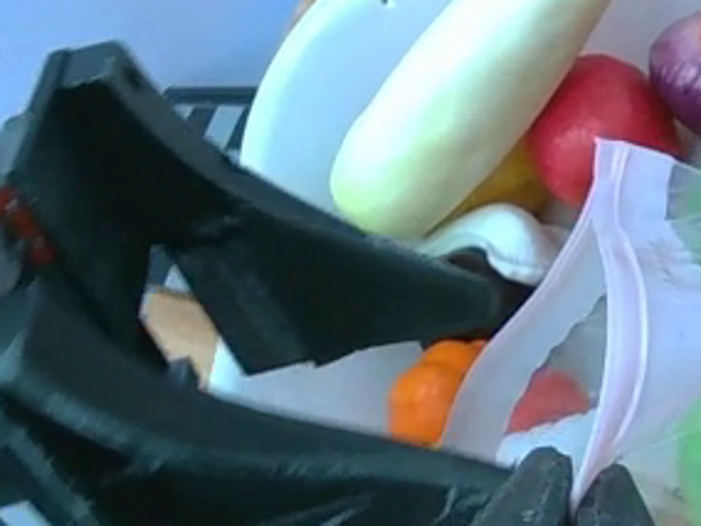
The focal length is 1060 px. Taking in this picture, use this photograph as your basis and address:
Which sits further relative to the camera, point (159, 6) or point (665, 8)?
point (159, 6)

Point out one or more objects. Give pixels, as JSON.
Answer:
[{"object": "pink zipper", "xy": [633, 317]}]

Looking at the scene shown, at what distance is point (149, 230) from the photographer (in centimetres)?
28.7

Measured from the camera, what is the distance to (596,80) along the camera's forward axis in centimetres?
51.2

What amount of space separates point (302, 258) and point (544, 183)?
27.4cm

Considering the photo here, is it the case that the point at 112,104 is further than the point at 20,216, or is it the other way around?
the point at 112,104

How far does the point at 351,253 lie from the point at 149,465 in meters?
0.10

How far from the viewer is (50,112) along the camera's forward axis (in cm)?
26.2

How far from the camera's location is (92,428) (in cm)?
19.8

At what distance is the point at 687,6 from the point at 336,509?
361 millimetres

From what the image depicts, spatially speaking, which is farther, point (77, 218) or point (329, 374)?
point (329, 374)

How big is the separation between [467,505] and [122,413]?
7.6cm

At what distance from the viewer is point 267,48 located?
0.96 m

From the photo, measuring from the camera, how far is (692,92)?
1.547ft

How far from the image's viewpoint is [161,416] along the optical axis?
209 mm

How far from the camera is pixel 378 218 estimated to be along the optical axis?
529 mm

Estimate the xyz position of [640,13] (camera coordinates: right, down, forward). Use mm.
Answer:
(140, -122, 508)

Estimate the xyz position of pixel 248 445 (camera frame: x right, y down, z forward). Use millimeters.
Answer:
(-19, 36, 217)
